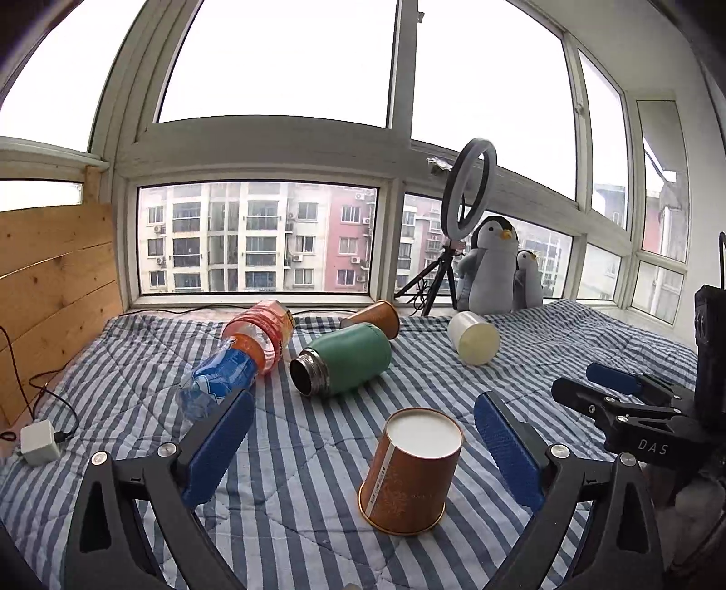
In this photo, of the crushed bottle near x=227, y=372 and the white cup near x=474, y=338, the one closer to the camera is the crushed bottle.
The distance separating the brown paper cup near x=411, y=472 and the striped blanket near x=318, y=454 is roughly 0.12 meters.
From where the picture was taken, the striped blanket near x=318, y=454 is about 0.23 meters away.
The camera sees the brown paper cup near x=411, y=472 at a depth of 0.14 meters.
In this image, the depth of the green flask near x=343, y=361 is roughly 0.32 meters.
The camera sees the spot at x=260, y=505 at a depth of 0.17 meters.
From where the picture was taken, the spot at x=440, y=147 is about 0.65 meters away.
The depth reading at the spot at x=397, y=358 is 0.44 meters.
